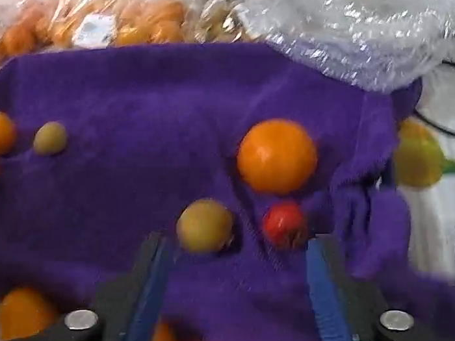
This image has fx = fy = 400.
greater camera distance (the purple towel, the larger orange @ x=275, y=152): The purple towel
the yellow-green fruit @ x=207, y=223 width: 2.8 centimeters
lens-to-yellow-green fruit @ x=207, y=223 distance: 19.6 centimeters
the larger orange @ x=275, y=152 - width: 4.2 centimeters
